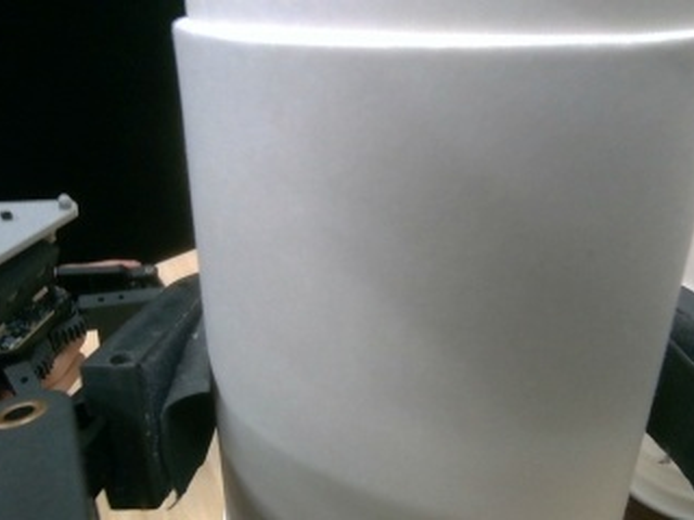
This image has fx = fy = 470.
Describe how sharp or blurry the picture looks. Slightly soft and grainy
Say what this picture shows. A large, plain white cylindrical object with a bright rim line fills the view, with black gripper parts on either side of it and a light wooden surface partly visible behind.
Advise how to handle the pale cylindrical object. Grip its sides gently and keep it upright
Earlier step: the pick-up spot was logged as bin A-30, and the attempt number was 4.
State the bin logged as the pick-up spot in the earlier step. Bin A-30
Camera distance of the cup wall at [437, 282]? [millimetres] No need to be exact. 47 mm
